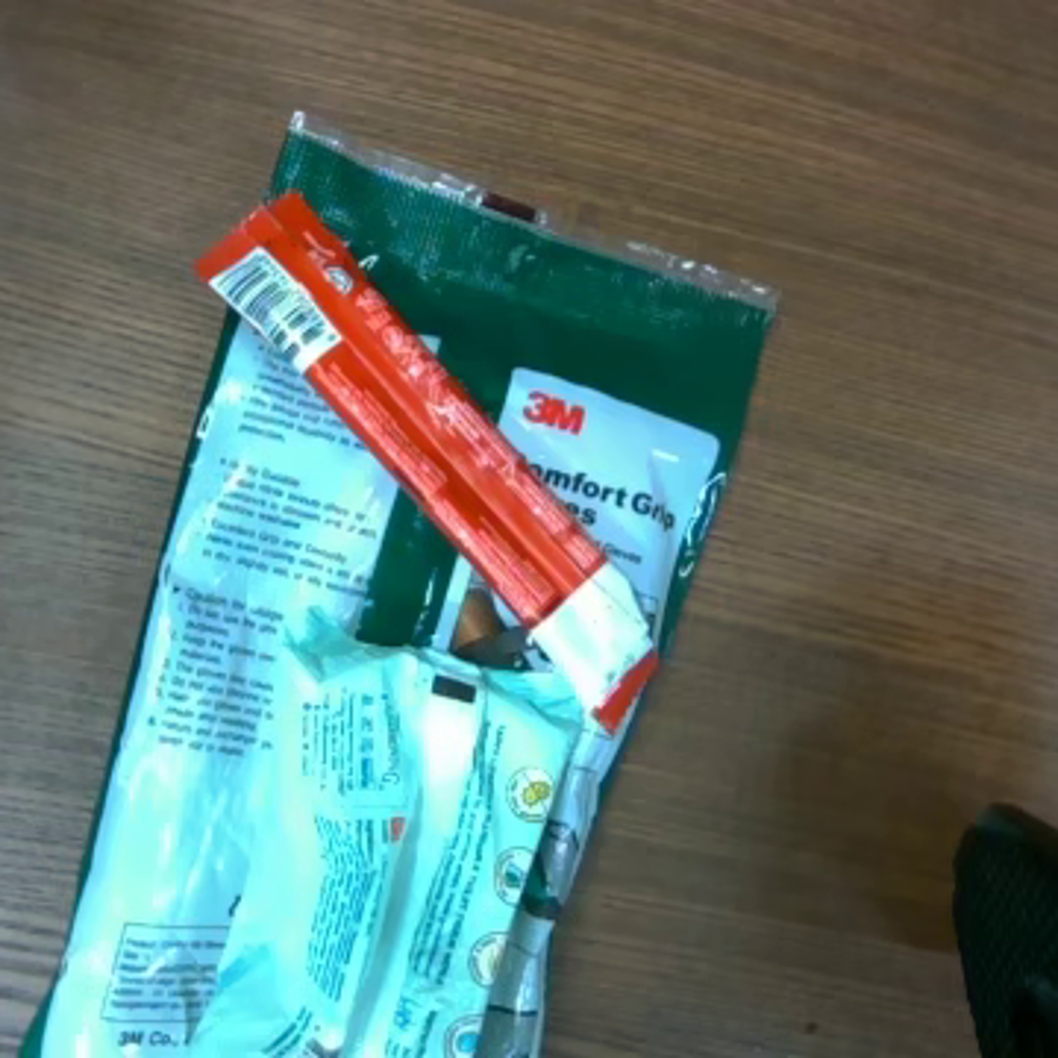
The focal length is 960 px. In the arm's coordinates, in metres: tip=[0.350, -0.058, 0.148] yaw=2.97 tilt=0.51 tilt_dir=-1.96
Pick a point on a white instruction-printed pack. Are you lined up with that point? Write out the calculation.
White instruction-printed pack: pixel (271, 909)
Spot straight below the gripper: (393, 701)
Offset right in the image ≈ -0.026 m
Offset up in the image ≈ -0.048 m
Image right, in the arm's axes = (cos(yaw), sin(yaw)) = (cos(2.97), sin(2.97)) = (-0.985, 0.171)
Image up, in the arm's axes = (-sin(yaw), cos(yaw)) = (-0.171, -0.985)
Move = offset right · image right + offset up · image up = -0.026 · (-0.985, 0.171) + (-0.048) · (-0.171, -0.985) = (0.034, 0.043) m
New position = tip + move = (0.350, -0.058) + (0.034, 0.043) = (0.384, -0.015) m
Distance to move = √(0.034² + 0.043²) = 0.055 m
Lined up (within 0.02 m)? 0.055 ≥ 0.02, so no
